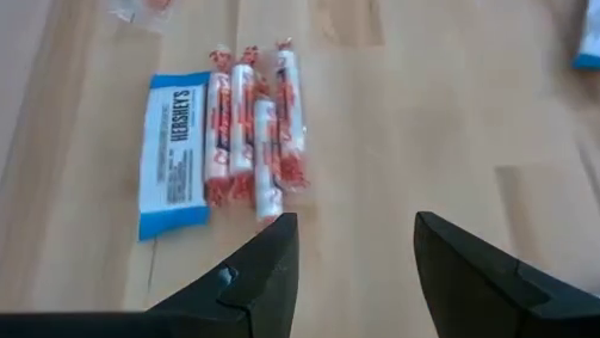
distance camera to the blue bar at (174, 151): 19.7 cm.
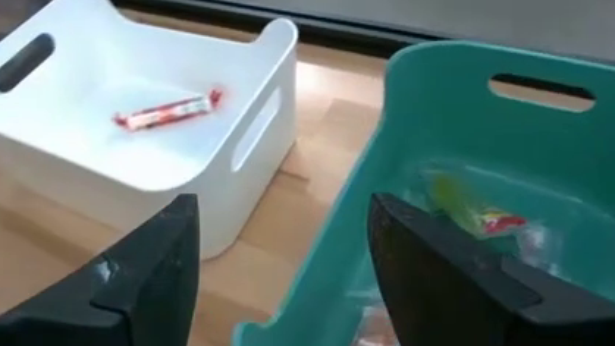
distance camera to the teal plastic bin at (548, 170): 27.6 cm.
